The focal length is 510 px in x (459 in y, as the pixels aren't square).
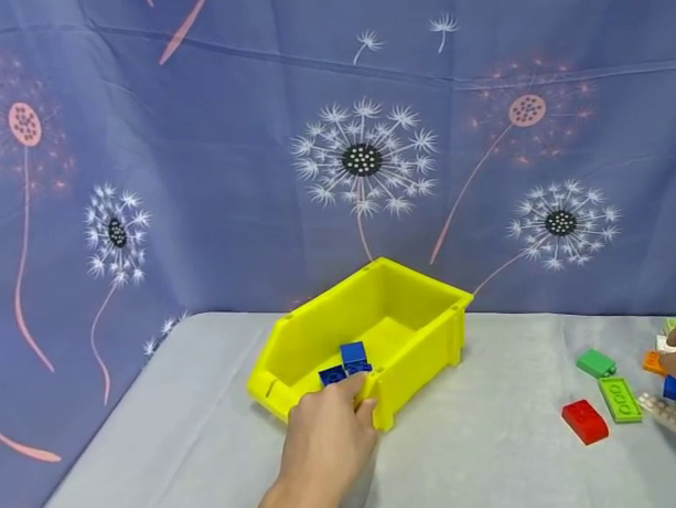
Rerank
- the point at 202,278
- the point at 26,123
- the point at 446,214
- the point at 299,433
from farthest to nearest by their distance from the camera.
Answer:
the point at 202,278
the point at 446,214
the point at 26,123
the point at 299,433

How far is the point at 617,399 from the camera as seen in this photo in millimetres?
589

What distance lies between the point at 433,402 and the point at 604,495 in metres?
0.218

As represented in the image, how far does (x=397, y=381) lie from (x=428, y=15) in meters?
0.441

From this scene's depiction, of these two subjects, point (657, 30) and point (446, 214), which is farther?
point (446, 214)

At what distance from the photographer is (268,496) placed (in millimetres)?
443

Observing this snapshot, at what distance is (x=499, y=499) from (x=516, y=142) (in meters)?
0.435

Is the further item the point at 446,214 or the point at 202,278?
the point at 202,278

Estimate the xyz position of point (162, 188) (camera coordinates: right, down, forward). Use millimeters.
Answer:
(-225, -97, 723)

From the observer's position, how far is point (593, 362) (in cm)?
63.7

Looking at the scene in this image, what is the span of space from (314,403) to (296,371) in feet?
0.598

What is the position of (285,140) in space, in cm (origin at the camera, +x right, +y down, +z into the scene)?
(-6.1, -15.4, 63.9)

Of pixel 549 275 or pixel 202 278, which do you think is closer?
pixel 549 275

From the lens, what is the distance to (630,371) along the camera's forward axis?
0.627 m

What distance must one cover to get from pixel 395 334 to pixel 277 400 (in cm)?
18.7

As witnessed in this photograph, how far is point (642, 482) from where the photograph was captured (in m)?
0.502

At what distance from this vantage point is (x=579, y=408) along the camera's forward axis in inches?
22.59

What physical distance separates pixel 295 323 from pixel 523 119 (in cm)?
38.5

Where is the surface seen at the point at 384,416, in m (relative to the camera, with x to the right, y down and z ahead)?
(0.055, 0.203, 0.592)

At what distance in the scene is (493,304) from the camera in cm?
75.7

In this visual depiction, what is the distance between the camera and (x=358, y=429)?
1.570 feet

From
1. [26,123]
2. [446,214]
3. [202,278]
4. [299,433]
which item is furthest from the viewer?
[202,278]

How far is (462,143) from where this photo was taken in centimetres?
59.6
